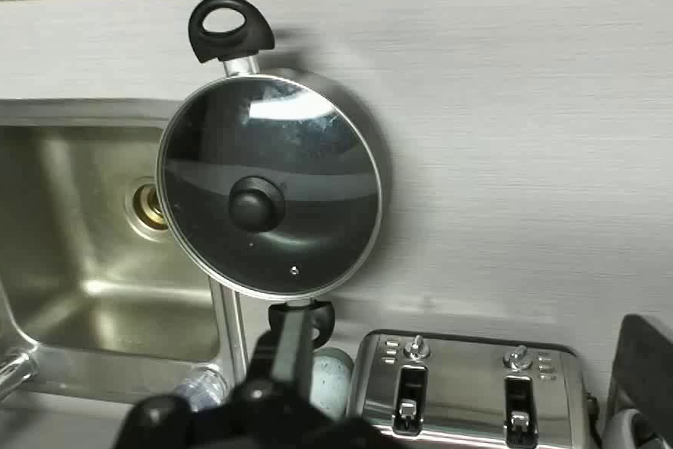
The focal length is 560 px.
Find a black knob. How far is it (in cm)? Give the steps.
Position in the image: (256, 204)
Endpoints: (257, 176), (257, 232)
Span in pixels = 232 - 176 = 56 px
Actual span: about 5.4 cm
Distance = focal length * actual span / span in pixels = 560 * 5.4 / 56 = 54.0 cm
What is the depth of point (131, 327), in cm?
91.0
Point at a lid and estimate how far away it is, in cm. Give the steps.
Position in the image: (267, 175)
Endpoints: (184, 102), (353, 271)
Span in pixels = sqrt((353 - 184)^2 + (271 - 102)^2) = 239 px
Actual span: about 23.8 cm
Distance = focal length * actual span / span in pixels = 560 * 23.8 / 239 = 55.8 cm
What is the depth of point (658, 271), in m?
0.645
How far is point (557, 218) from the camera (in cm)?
64.0
